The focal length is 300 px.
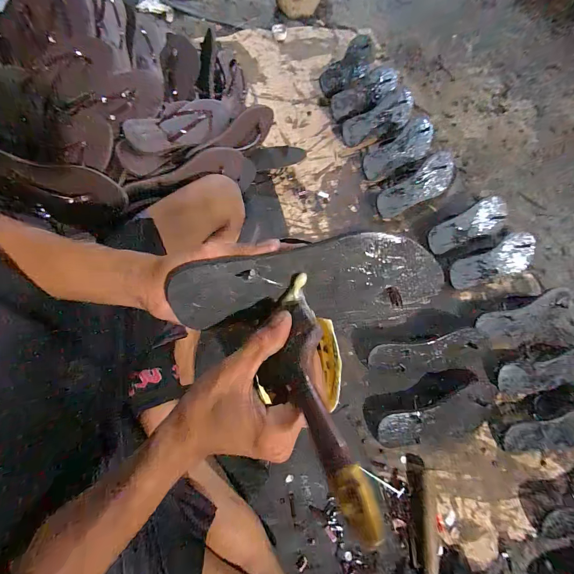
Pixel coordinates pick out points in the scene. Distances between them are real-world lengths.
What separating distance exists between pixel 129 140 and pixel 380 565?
0.847 meters

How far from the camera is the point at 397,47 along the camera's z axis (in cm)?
96.1

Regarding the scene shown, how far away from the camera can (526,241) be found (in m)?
0.695

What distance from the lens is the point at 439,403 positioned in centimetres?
54.9

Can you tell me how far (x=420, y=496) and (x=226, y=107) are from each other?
0.923 metres

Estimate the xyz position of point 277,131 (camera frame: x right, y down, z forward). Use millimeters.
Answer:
(-26, -412, 797)

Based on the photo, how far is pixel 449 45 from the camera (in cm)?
97.5

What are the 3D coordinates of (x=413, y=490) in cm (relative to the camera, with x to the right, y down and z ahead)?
(22.1, 35.7, 52.5)

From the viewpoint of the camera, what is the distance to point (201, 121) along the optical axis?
1.975 feet

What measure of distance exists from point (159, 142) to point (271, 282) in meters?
0.488

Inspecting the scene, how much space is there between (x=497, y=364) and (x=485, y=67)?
0.927 metres

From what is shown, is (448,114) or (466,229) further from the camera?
(448,114)

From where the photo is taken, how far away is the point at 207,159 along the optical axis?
2.023ft

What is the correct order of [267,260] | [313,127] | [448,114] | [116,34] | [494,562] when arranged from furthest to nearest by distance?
[448,114], [313,127], [116,34], [494,562], [267,260]

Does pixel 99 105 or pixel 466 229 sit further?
pixel 466 229

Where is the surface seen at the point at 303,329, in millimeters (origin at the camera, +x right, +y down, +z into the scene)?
(13, 35, 245)

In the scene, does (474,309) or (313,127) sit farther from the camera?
(313,127)

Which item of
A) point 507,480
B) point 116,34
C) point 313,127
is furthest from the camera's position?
point 313,127

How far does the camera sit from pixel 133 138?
0.573 m

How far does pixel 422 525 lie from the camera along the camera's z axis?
1.638 feet

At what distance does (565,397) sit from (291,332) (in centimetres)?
68.1

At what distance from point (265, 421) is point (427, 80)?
1.126 metres

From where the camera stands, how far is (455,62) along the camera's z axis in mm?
947
